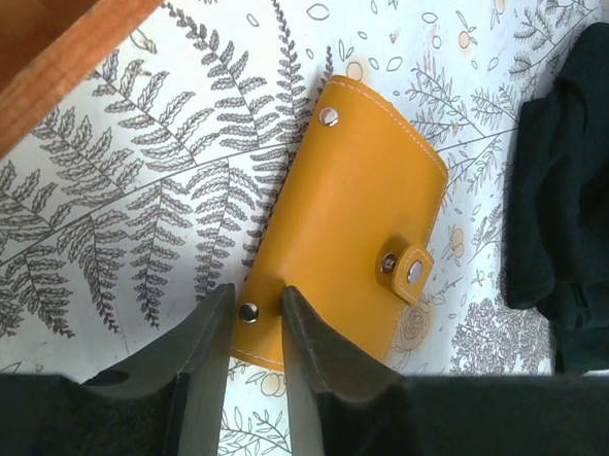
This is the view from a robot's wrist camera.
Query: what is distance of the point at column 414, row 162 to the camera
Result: 18.0 centimetres.
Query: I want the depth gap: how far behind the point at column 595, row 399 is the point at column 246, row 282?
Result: 11.7 centimetres.
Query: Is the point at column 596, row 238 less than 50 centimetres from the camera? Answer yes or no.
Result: Yes.
